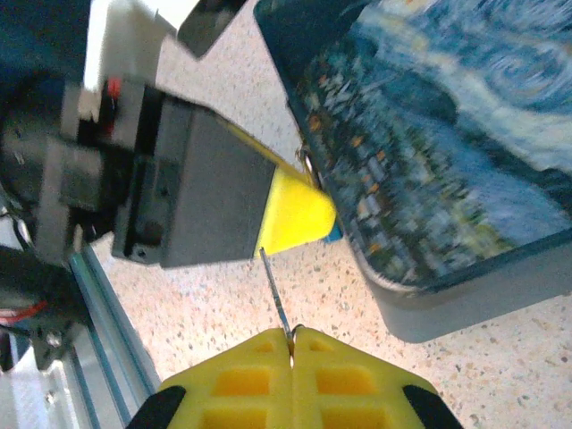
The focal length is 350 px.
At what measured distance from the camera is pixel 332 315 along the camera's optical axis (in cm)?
20.3

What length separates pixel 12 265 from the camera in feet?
1.12

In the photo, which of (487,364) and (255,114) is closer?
(487,364)

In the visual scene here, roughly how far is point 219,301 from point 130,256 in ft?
0.42

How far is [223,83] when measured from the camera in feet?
1.20

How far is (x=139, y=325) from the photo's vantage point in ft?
0.96

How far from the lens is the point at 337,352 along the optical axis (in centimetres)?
7.6

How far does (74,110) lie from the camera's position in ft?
0.36

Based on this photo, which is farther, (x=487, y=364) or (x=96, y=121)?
(x=487, y=364)

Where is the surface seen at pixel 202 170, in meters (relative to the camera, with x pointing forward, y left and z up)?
(0.122, 0.030, 0.017)

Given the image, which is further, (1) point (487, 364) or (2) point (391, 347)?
(2) point (391, 347)

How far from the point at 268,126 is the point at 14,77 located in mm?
188

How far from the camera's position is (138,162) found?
0.13m

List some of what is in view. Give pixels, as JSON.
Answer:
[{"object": "thin dark metal key", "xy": [274, 290]}]

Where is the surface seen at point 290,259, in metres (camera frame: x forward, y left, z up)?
(0.234, -0.002, -0.028)

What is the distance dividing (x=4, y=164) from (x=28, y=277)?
11.04 inches

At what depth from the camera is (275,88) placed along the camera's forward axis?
315 mm

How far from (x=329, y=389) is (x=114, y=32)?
13.2 centimetres
